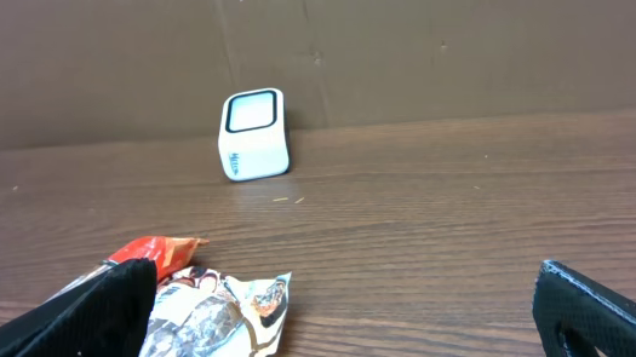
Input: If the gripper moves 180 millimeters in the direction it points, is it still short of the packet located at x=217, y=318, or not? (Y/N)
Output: N
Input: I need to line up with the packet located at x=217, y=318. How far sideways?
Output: That's 3 inches left.
